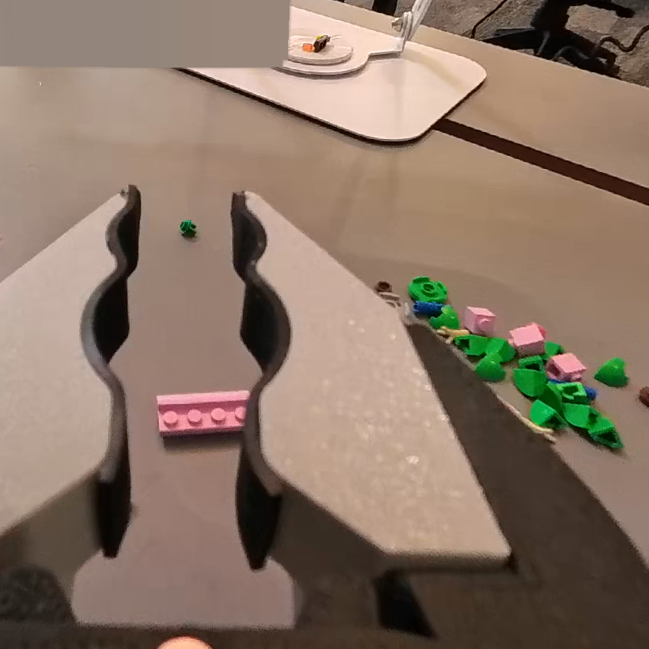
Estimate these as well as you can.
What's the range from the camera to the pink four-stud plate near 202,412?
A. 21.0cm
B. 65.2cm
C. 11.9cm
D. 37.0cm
A
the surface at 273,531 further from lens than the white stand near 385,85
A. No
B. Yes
A
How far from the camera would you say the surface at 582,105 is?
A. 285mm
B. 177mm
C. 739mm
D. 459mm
D
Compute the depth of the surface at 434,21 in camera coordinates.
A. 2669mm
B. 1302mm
A
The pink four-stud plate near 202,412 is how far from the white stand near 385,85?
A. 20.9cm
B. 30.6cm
B
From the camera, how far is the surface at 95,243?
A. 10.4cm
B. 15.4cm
A
